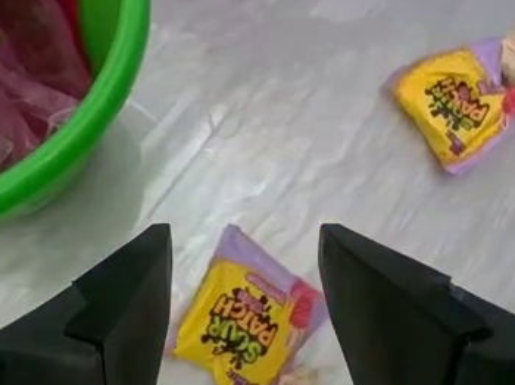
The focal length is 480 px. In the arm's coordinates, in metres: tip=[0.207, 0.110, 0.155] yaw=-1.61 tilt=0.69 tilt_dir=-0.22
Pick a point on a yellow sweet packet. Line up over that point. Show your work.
Yellow sweet packet: pixel (236, 328)
Spot straight below the gripper: (184, 300)
Offset right in the image ≈ 0.026 m
Offset up in the image ≈ -0.014 m
Image right, in the arm's axes = (cos(yaw), sin(yaw)) = (cos(-1.61), sin(-1.61)) = (-0.039, -0.999)
Image up, in the arm's axes = (-sin(yaw), cos(yaw)) = (0.999, -0.039)
Move = offset right × image right + offset up × image up = 0.026 × (-0.039, -0.999) + (-0.014) × (0.999, -0.039) = (-0.015, -0.025) m
Goal = tip + move = (0.207, 0.110) + (-0.015, -0.025) = (0.192, 0.085) m
Distance to move = √((-0.015)² + (-0.025)²) = 0.029 m
Lined up before moving (within 0.02 m)? 0.029 ≥ 0.02, so no
